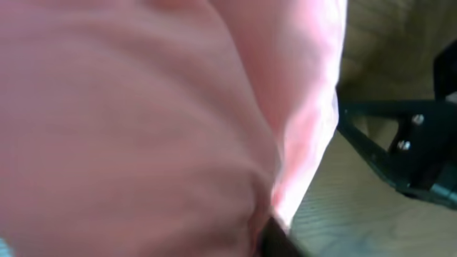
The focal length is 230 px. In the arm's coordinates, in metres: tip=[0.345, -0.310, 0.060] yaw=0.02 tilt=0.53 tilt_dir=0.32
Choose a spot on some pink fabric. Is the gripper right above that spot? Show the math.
Pink fabric: pixel (159, 90)
Spot straight below the gripper: (183, 159)
Offset right in the image: about -0.010 m
Offset up in the image: about 0.042 m
Image right, in the arm's axes = (cos(yaw), sin(yaw)) = (cos(0.02), sin(0.02)) = (1.000, 0.020)
Image up, in the arm's axes = (-sin(yaw), cos(yaw)) = (-0.020, 1.000)
Move = offset right * image right + offset up * image up = -0.010 * (1.000, 0.020) + 0.042 * (-0.020, 1.000) = (-0.011, 0.042) m
Target = tip + move = (0.345, -0.310) + (-0.011, 0.042) = (0.334, -0.268) m
Distance to move = sqrt((-0.011)^2 + 0.042^2) = 0.043 m
Lined up (within 0.02 m)? 0.043 >= 0.02, so no
